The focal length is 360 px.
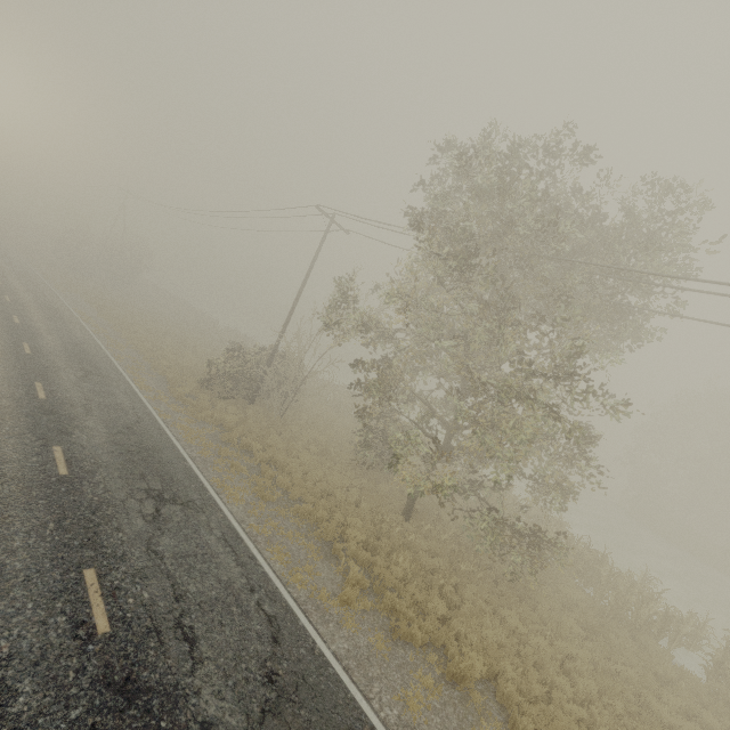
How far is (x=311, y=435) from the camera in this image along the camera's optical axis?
20547 mm

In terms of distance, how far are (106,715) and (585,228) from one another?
49.8ft

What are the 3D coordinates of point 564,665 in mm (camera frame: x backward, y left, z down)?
(-10117, -5517, 8331)

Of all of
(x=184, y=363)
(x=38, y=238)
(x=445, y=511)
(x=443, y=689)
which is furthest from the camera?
(x=38, y=238)

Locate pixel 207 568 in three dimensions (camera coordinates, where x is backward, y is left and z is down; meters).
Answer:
(-8.30, 3.59, 4.63)

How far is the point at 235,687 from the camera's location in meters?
6.08

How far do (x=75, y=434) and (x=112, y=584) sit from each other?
6.37 m

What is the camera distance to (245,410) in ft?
64.2

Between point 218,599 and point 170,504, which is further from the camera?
point 170,504

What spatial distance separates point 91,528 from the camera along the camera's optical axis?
8047 mm

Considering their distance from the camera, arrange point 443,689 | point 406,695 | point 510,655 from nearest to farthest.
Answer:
point 406,695
point 443,689
point 510,655

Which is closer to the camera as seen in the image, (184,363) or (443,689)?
(443,689)

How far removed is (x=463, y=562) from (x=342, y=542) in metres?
4.37

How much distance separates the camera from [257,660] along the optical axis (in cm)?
669

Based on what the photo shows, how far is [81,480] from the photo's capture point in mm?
9398

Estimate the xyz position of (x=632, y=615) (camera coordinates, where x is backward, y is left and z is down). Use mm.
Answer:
(-13422, -9836, 9207)

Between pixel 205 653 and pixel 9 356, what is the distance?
50.2 feet

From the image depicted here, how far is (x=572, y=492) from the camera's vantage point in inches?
565

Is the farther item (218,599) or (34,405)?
(34,405)

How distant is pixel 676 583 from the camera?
2262 centimetres
